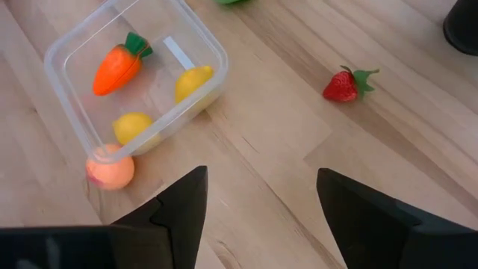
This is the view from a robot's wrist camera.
- What's the end-effector-frame vertical offset between the gripper's line and the toy carrot? I need it in cm.
- 3.2 cm up
- Forward distance along the gripper's axis, fingertips to the toy carrot? I need it in cm.
- 20.6 cm
- The gripper should point straight at the yellow toy lemon at (196,75). How far must it move in each in-plane direction? I need it in cm.
- 5.5 cm to the left, 2.6 cm up
- left or right of the jaws: the toy carrot
- Left
- If the hand keeps moving straight where it points, how far until the fingertips are level with the yellow toy lemon at (196,75)? I need it in cm.
- 17.2 cm
